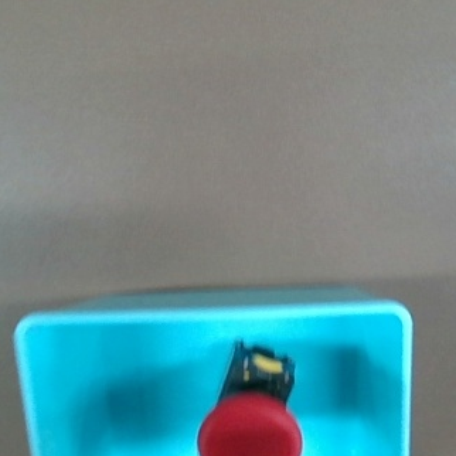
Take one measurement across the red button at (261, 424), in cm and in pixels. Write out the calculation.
True size: about 3.5 cm
Edges: (212, 408), (302, 438)
Size in the image = sqrt((302 - 212)^2 + (438 - 408)^2) = 95 px
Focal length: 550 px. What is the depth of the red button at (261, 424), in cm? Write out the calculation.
Depth = focal length * true size / size in the image = 550 * 3.5 / 95 = 20.3 cm
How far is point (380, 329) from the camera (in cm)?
23.0
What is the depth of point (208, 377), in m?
0.28
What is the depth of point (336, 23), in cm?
24.2
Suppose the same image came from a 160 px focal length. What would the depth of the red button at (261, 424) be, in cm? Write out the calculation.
Depth = focal length * true size / size in the image = 160 * 3.5 / 95 = 5.9 cm
